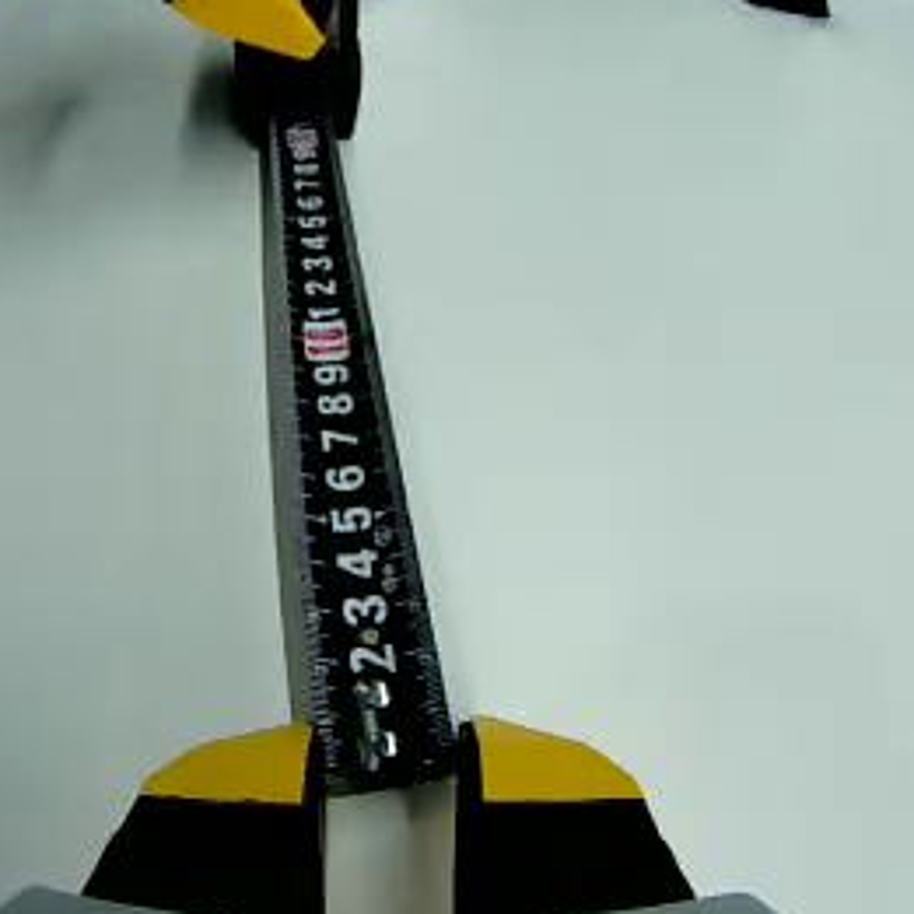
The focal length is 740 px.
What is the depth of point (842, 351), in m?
0.201
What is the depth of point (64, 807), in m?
0.112
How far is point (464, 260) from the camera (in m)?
0.221
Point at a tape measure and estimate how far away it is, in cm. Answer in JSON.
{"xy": [372, 702], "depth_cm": 11.3}
